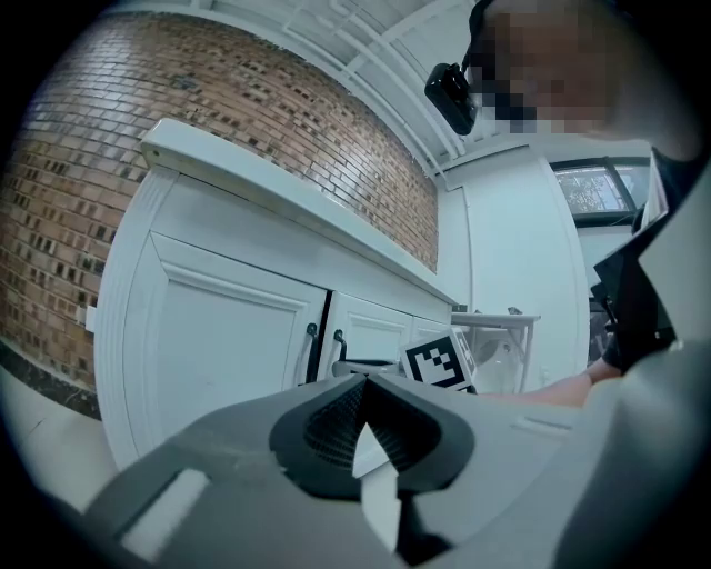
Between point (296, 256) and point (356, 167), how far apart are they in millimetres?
1033

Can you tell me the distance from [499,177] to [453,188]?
54.3 cm

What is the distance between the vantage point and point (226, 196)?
191 millimetres

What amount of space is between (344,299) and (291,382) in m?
0.18

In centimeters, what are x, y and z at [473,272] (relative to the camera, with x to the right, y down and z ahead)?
(106.6, -13.3, 137.6)

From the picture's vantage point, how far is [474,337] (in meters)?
1.18

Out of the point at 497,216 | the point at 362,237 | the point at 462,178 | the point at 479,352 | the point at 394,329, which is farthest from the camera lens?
the point at 462,178

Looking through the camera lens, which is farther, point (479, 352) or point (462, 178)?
point (462, 178)

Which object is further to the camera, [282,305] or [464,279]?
[464,279]

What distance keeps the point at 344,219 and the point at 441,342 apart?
9.59 inches

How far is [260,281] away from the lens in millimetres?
230

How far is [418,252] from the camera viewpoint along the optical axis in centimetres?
140.7

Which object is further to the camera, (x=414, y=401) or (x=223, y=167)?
(x=223, y=167)

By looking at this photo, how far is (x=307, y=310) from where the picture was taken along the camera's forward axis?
0.28m

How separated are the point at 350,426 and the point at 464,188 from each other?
2301 millimetres

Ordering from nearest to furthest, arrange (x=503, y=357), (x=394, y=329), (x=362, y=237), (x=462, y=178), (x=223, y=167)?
(x=223, y=167)
(x=362, y=237)
(x=394, y=329)
(x=503, y=357)
(x=462, y=178)

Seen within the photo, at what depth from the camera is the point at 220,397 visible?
0.578 feet

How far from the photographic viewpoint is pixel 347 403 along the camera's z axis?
0.08m

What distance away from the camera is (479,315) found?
782 millimetres

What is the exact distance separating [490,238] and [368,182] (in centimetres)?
123.9

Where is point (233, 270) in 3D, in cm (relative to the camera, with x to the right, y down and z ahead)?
(-17.7, -2.4, 20.6)

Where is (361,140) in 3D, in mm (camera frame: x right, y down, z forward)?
(22, -1103, 1025)

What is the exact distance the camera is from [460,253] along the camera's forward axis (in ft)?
4.96
